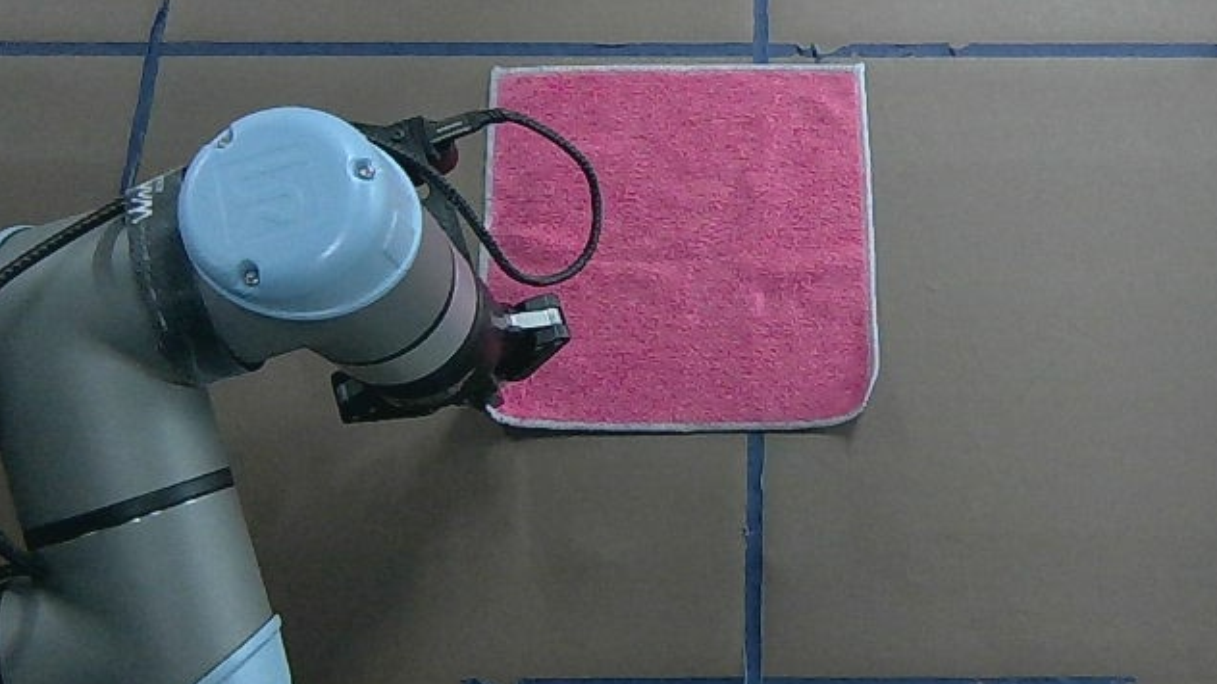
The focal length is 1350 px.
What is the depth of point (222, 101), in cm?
88.2
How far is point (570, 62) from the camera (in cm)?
89.2
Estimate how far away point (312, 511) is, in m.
0.79
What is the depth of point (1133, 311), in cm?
83.3
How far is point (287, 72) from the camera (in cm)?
88.9
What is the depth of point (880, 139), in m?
0.88
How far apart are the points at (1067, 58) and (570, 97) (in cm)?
33.0
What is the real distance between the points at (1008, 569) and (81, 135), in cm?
64.2
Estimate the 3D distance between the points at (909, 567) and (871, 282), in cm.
17.3
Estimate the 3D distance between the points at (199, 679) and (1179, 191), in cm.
62.3
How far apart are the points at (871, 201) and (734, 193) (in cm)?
8.7
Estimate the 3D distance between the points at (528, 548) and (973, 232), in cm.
33.2
